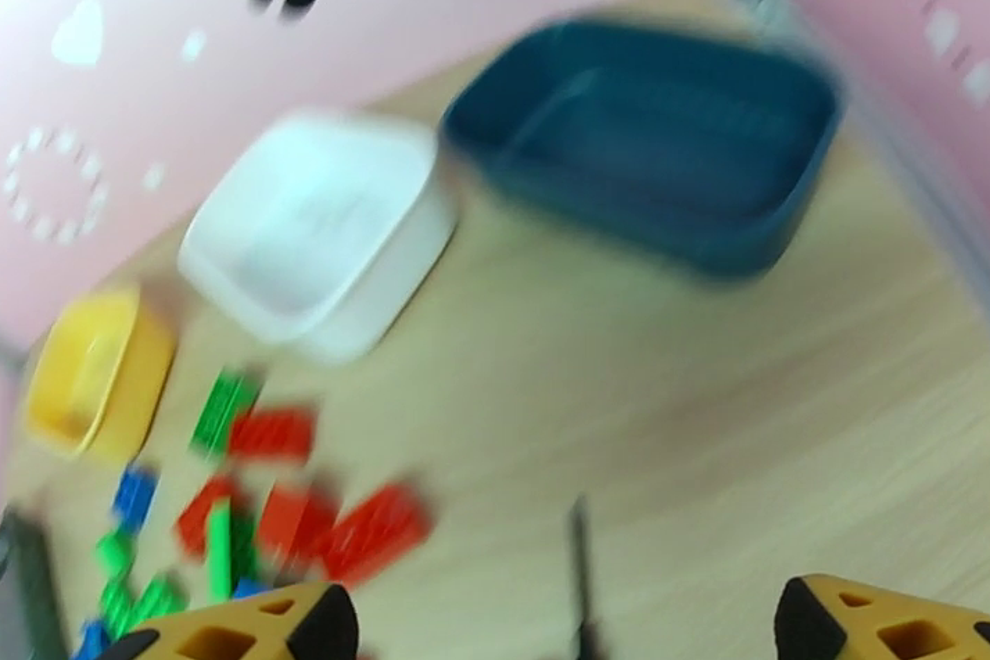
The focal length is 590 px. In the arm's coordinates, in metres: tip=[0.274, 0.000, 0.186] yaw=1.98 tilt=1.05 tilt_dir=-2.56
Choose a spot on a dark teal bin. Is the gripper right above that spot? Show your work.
Dark teal bin: pixel (650, 135)
Spot straight below the gripper: (677, 634)
Error right in the image ≈ 0.017 m (as if seen from straight overhead; perspective puts the point's pixel left of the landing spot)
Error up in the image ≈ 0.316 m
Image right, in the arm's axes = (cos(yaw), sin(yaw)) = (cos(1.98), sin(1.98)) = (-0.398, 0.917)
Image up, in the arm's axes = (-sin(yaw), cos(yaw)) = (-0.917, -0.398)
Move = error right × image right + error up × image up = 0.017 × (-0.398, 0.917) + 0.316 × (-0.917, -0.398) = (-0.297, -0.110) m
New position = tip + move = (0.274, 0.000) + (-0.297, -0.110) = (-0.023, -0.110) m
Distance to move = √((-0.297)² + (-0.110)²) = 0.317 m
Lined up (within 0.02 m)? 0.317 ≥ 0.02, so no
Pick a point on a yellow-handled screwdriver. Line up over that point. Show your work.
Yellow-handled screwdriver: pixel (583, 627)
Spot straight below the gripper: (677, 634)
Error right in the image ≈ -0.044 m
Error up in the image ≈ 0.007 m
Image right, in the arm's axes = (cos(yaw), sin(yaw)) = (cos(1.98), sin(1.98)) = (-0.398, 0.917)
Image up, in the arm's axes = (-sin(yaw), cos(yaw)) = (-0.917, -0.398)
Move = error right × image right + error up × image up = -0.044 × (-0.398, 0.917) + 0.007 × (-0.917, -0.398) = (0.011, -0.043) m
New position = tip + move = (0.274, 0.000) + (0.011, -0.043) = (0.285, -0.043) m
Distance to move = √(0.011² + (-0.043)²) = 0.044 m
Already lined up (within 0.02 m)? 0.044 ≥ 0.02, so no
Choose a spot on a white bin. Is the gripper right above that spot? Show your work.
White bin: pixel (315, 225)
Spot straight below the gripper: (677, 634)
Error right in the image ≈ -0.266 m
Error up in the image ≈ 0.314 m
Image right, in the arm's axes = (cos(yaw), sin(yaw)) = (cos(1.98), sin(1.98)) = (-0.398, 0.917)
Image up, in the arm's axes = (-sin(yaw), cos(yaw)) = (-0.917, -0.398)
Move = error right × image right + error up × image up = -0.266 × (-0.398, 0.917) + 0.314 × (-0.917, -0.398) = (-0.182, -0.369) m
New position = tip + move = (0.274, 0.000) + (-0.182, -0.369) = (0.092, -0.369) m
Distance to move = √((-0.182)² + (-0.369)²) = 0.411 m
Lined up (within 0.02 m)? 0.411 ≥ 0.02, so no
